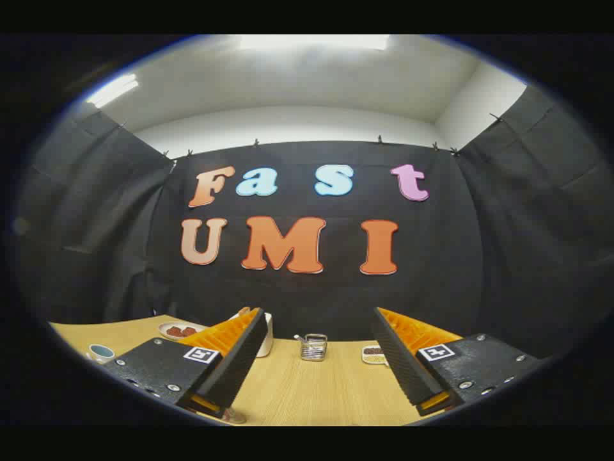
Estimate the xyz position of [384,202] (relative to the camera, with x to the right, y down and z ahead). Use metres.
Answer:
(0.366, -0.154, 0.936)

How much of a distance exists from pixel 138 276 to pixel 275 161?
103.7 centimetres

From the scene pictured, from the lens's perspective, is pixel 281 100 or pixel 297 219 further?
pixel 281 100

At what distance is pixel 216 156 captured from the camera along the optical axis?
43.04 inches

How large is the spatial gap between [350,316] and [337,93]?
214.7 centimetres

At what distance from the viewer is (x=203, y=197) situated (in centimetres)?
102.7

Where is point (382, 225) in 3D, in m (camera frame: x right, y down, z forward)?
(0.345, -0.031, 0.912)

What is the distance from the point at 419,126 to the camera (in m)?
1.735

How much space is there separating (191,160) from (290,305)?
1129 mm

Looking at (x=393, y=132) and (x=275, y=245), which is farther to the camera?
(x=393, y=132)

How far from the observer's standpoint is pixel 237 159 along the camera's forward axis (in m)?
1.069

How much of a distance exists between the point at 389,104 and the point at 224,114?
170.7 centimetres

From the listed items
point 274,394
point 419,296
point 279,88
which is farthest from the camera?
point 279,88

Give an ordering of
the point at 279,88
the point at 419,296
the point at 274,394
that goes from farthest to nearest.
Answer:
the point at 279,88 → the point at 419,296 → the point at 274,394

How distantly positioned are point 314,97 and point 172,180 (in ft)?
5.257

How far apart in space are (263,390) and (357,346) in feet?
1.481

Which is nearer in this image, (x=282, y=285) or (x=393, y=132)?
(x=282, y=285)

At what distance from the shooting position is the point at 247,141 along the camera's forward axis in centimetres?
160.7

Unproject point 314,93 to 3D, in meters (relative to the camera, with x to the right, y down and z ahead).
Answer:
(0.059, -1.547, 1.643)

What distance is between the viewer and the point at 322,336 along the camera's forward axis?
0.679 m

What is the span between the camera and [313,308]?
851mm

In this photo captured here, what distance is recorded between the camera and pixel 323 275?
0.880m

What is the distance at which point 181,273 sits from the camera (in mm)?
941
